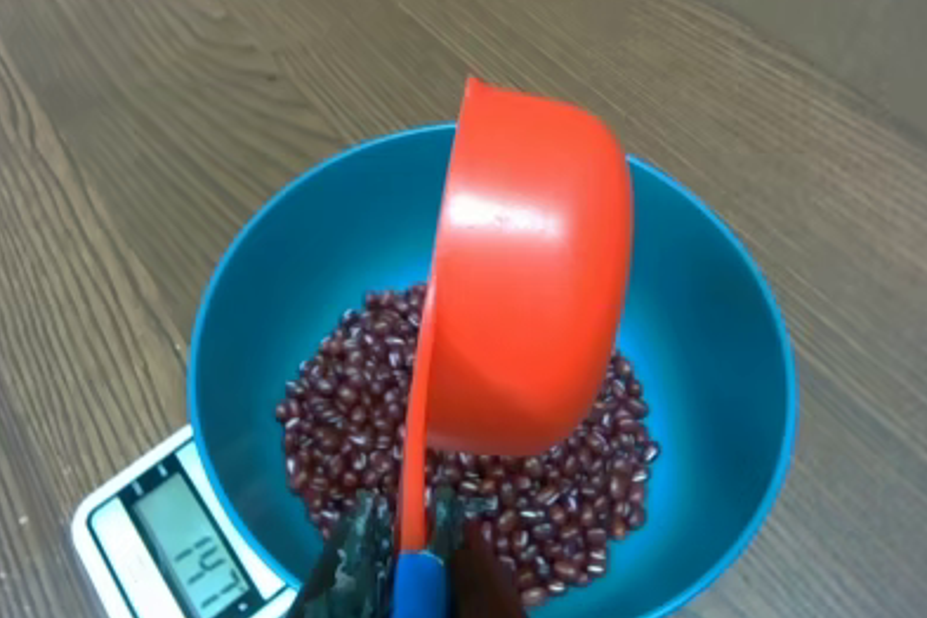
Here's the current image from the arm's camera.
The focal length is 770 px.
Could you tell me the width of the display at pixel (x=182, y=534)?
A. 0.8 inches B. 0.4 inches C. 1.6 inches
A.
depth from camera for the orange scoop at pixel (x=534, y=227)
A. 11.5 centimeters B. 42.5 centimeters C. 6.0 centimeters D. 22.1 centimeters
A.
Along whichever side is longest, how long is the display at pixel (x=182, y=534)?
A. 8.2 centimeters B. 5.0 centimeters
B.
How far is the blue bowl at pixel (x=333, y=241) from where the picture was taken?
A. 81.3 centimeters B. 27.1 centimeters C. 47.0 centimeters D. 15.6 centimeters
B.
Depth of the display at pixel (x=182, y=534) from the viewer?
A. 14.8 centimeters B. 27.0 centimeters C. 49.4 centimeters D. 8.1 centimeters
B.
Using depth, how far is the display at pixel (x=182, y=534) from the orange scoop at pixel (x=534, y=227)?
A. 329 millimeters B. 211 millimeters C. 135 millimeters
B.
